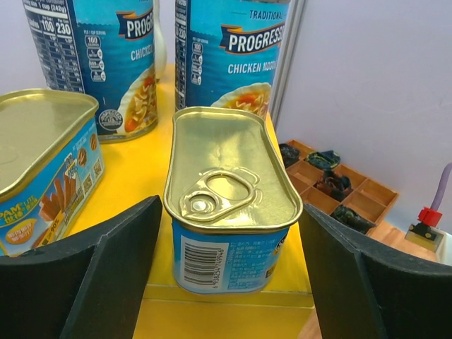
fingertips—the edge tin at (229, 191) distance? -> Looks like 0.039 meters.
